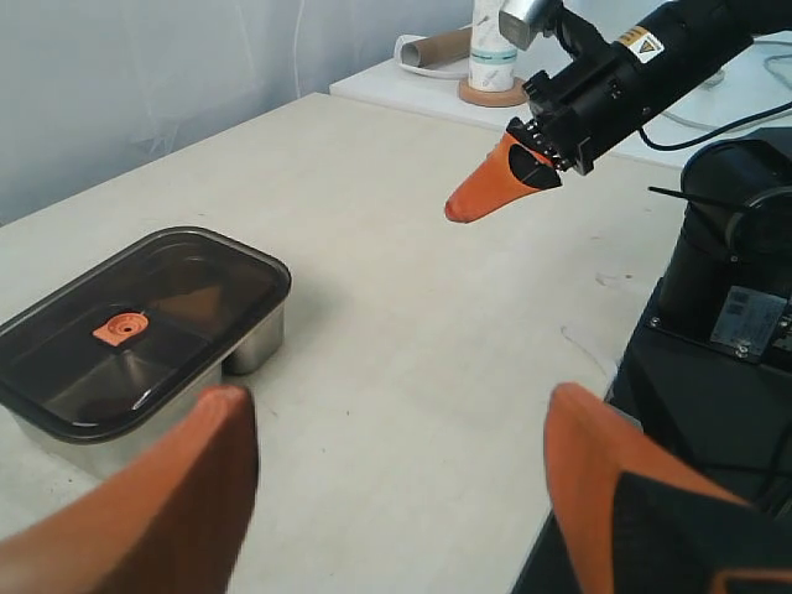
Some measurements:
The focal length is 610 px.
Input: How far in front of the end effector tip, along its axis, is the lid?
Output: approx. 310mm
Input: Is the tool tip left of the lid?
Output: no
